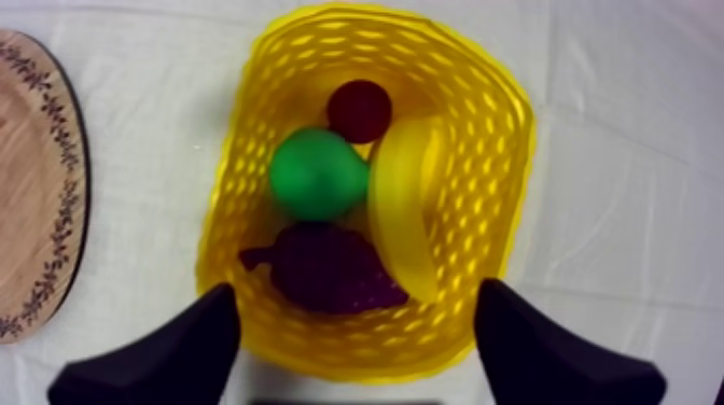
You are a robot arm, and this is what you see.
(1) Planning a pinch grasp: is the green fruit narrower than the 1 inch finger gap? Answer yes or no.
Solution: No
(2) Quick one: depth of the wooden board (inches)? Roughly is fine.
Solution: The z-distance from the camera to the wooden board is 11 inches.
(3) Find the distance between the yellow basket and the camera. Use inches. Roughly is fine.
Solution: From where the picture was taken, the yellow basket is about 10 inches away.
